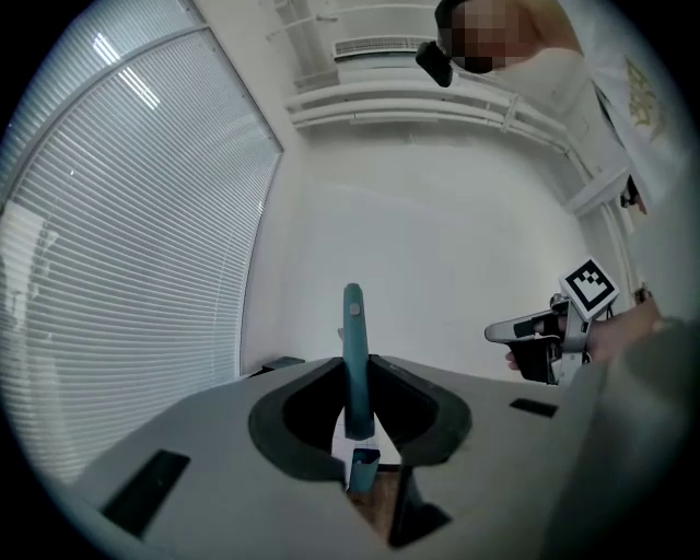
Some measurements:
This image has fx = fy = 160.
Between the knife at <354, 338> and pixel <391, 321>, the one closer to the camera is the knife at <354, 338>.
The scene depth at pixel <350, 176> is 123.9 cm.
Relative to the camera, pixel <238, 373> sits at a depth of 70.5 cm.
Comparing how far pixel <257, 358> and pixel <300, 286> are from the camera, the farther is pixel <300, 286>.
The camera sees pixel <371, 181> at a depth of 119.5 cm.
